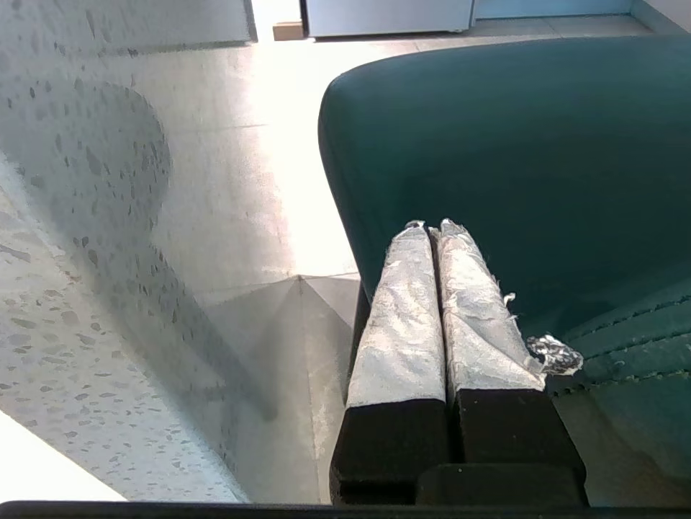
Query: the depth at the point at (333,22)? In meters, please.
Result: Around 1.68 metres
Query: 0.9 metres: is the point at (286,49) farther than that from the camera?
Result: Yep
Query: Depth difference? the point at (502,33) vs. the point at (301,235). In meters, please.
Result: Around 0.71 metres
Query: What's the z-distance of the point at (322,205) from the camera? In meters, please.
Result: Around 1.19 metres
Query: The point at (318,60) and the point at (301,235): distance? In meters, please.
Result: Around 0.85 metres
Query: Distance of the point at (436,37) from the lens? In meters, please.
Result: Around 1.78 metres
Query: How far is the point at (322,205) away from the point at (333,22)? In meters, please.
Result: Around 0.87 metres
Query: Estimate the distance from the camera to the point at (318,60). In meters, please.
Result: Around 1.67 metres
